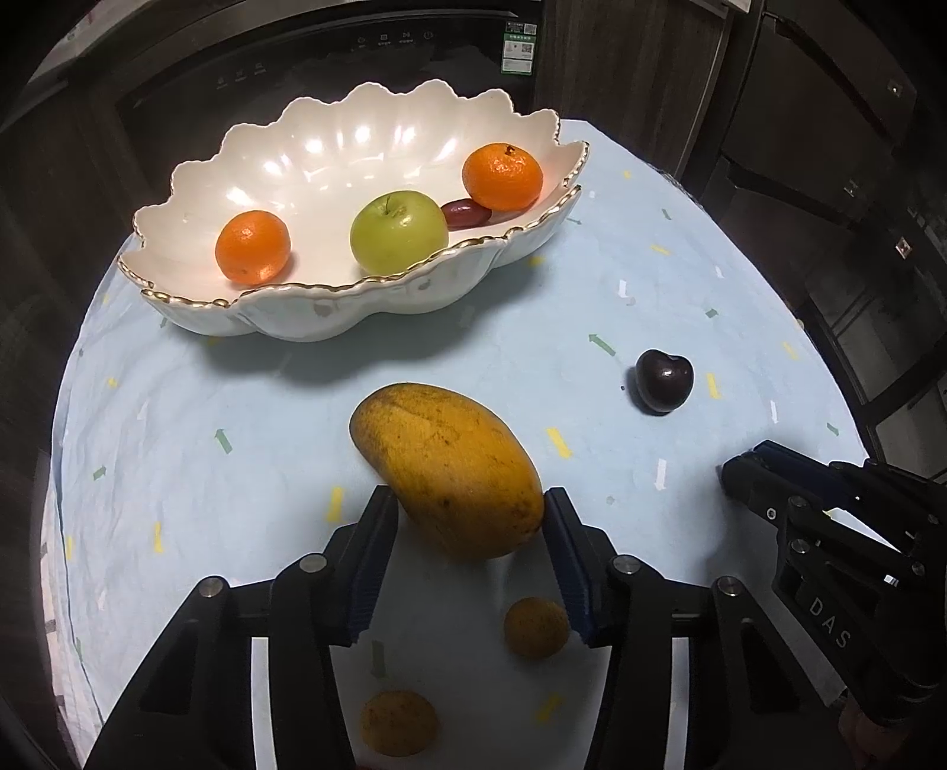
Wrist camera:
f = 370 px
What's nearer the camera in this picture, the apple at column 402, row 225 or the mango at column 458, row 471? In the depth comparison of the apple at column 402, row 225 and the mango at column 458, row 471, the closer one is the mango.
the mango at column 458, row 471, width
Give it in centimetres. In reality, the mango at column 458, row 471 is 4 cm wide.
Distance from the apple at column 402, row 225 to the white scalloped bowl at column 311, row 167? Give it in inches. The real-world distance between the white scalloped bowl at column 311, row 167 and the apple at column 402, row 225 is approximately 7 in.
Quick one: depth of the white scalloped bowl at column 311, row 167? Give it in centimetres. The camera sees the white scalloped bowl at column 311, row 167 at a depth of 24 cm.
